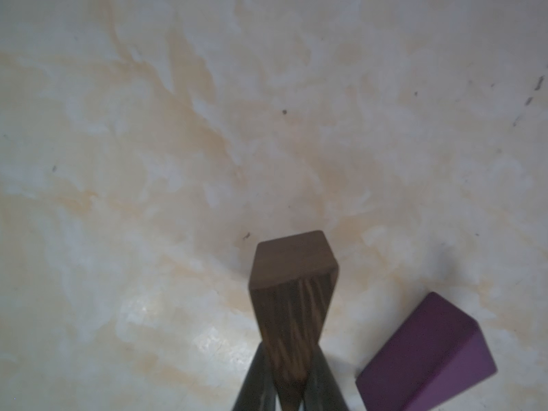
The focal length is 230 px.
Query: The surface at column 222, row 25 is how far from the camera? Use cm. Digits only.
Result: 9.7
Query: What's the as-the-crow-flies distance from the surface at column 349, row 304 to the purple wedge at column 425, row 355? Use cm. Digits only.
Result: 3.7
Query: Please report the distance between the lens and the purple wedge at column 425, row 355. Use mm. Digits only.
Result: 98
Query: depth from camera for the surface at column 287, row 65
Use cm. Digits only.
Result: 9.9
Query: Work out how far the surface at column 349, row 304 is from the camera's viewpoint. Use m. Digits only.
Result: 0.113
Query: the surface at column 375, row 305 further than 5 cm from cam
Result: Yes.
